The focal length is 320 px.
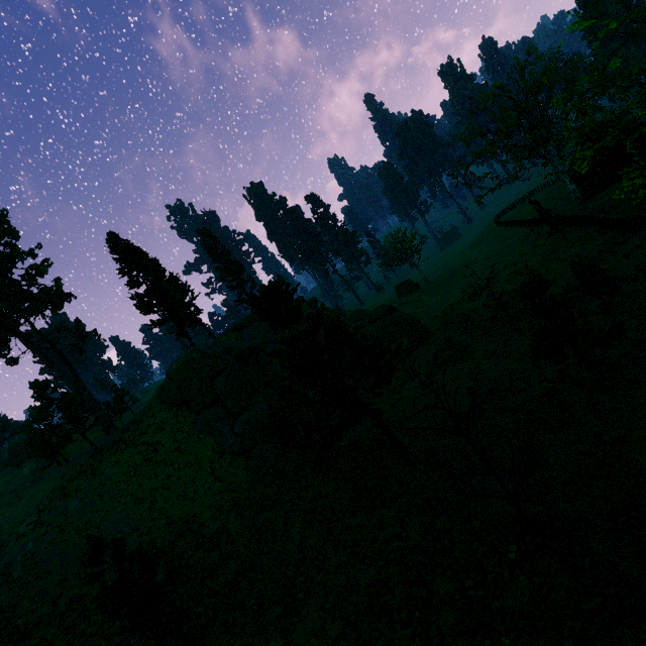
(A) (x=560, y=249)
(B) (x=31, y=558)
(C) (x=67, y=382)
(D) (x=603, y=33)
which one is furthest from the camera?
(C) (x=67, y=382)

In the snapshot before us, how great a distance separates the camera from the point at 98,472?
26812mm

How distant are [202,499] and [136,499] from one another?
5.34 m

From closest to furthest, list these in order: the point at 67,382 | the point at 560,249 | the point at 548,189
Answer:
1. the point at 560,249
2. the point at 67,382
3. the point at 548,189

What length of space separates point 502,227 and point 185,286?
53.2 m

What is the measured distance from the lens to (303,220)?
3140 inches

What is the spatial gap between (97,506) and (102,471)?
310cm

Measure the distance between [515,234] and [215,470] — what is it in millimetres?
49813

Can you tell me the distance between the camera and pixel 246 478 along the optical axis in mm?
22938

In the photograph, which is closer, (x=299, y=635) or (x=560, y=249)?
(x=299, y=635)

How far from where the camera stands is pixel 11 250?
3966 centimetres

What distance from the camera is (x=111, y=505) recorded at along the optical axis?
24.0 meters

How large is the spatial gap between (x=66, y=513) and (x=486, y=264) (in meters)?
50.3

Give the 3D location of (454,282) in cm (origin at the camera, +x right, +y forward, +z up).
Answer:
(1819, 4459, 564)

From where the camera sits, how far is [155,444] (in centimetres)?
2612

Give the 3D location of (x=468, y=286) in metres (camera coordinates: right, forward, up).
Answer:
(17.75, 39.31, 4.48)

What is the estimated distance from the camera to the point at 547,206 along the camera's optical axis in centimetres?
5828

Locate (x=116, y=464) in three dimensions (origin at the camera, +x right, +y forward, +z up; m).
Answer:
(-16.94, 26.50, -11.64)

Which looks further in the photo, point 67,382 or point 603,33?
point 67,382

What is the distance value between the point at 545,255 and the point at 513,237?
16.7m

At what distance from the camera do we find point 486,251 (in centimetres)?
4950

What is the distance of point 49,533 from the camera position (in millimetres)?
24094
